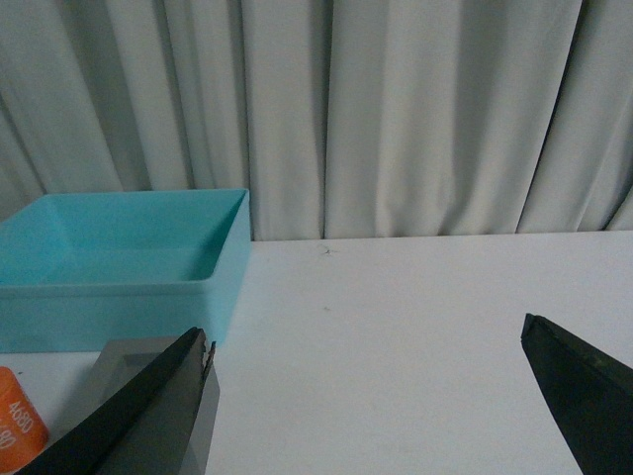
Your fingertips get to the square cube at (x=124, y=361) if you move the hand 179mm left, 196mm down and 171mm forward.
